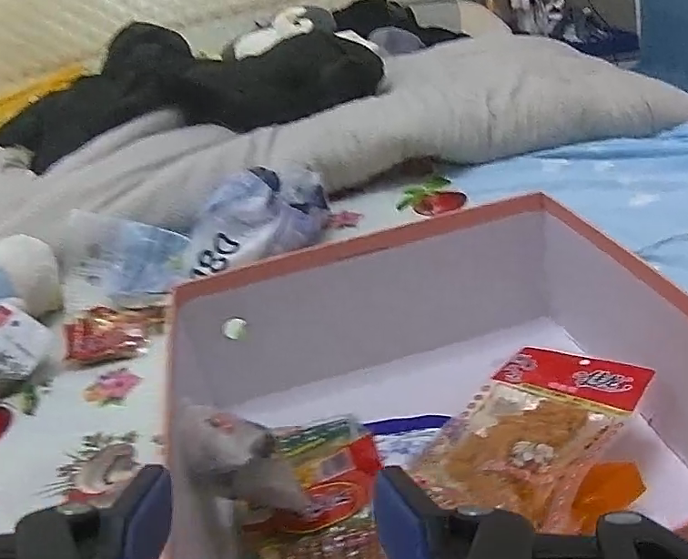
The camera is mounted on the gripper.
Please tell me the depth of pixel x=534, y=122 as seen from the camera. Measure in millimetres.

888 mm

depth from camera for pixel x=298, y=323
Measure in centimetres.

53.3 cm

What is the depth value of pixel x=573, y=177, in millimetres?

817 mm

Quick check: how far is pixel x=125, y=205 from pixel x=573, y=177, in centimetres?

56.4 cm

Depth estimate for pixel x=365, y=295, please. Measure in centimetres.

53.5 cm

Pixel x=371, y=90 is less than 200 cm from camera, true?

Yes

